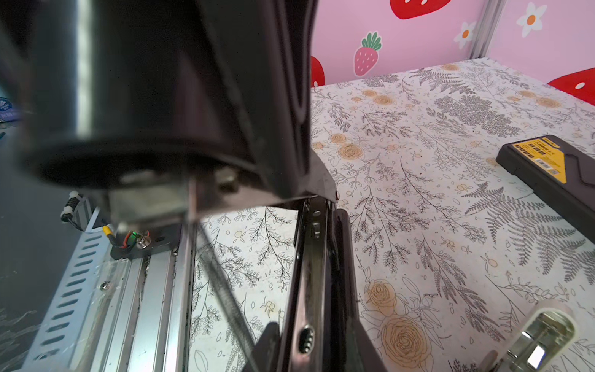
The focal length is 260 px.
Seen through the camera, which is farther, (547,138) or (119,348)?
(547,138)

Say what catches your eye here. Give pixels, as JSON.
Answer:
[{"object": "long black-and-chrome stapler", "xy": [308, 268]}]

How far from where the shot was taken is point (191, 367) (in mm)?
218

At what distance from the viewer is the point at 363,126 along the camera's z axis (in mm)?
454

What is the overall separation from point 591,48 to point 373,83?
1.340 ft

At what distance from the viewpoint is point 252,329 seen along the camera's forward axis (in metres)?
0.233

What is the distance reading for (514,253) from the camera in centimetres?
25.7

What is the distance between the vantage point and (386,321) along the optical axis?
0.224m

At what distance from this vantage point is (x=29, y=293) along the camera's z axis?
0.278 m

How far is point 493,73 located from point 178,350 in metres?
0.752

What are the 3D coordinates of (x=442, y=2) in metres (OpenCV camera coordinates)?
(0.350, -0.411, 0.598)

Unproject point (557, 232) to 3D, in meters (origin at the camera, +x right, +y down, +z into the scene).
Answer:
(0.293, 0.050, 0.269)

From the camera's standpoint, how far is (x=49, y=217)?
0.355m

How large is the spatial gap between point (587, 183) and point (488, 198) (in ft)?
0.343

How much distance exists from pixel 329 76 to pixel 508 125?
39.5cm

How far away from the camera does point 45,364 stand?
0.218m

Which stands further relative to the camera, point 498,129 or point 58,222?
point 498,129
